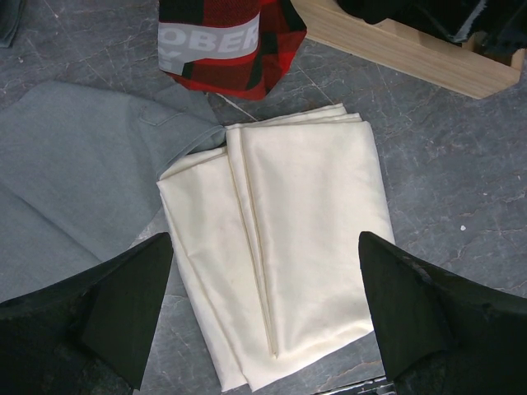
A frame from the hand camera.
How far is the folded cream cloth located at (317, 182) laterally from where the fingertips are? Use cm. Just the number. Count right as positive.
+5.3

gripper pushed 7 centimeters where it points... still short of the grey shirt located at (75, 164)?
yes

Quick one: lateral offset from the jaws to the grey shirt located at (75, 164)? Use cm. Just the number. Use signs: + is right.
-17.5

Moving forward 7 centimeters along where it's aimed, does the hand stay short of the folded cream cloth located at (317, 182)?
yes

